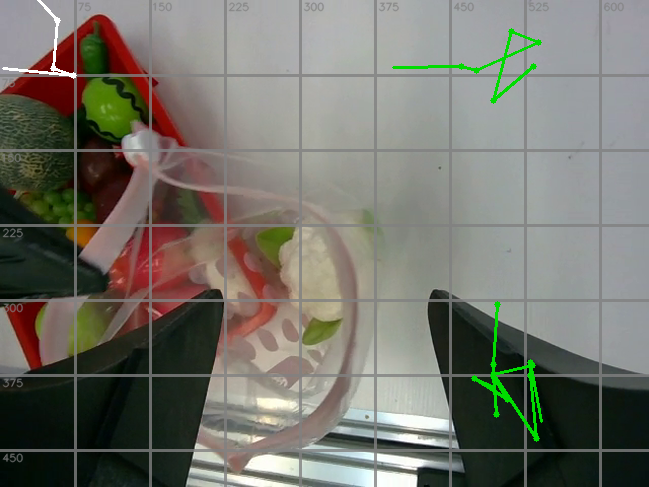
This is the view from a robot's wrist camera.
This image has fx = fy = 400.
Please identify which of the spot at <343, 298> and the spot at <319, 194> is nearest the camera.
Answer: the spot at <343, 298>
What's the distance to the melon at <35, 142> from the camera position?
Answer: approx. 44.2 centimeters
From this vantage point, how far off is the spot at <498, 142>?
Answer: approx. 44.6 centimeters
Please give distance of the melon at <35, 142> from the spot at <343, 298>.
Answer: approx. 38.6 centimeters
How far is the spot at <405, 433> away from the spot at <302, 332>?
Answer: approx. 15.9 centimeters
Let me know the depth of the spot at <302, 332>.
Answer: approx. 44.7 centimeters
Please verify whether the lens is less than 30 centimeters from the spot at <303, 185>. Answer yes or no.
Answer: no
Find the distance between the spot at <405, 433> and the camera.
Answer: approx. 43.8 centimeters
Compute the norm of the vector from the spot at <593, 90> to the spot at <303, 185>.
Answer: approx. 34.0 centimeters
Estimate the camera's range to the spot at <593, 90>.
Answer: approx. 43.0 centimeters
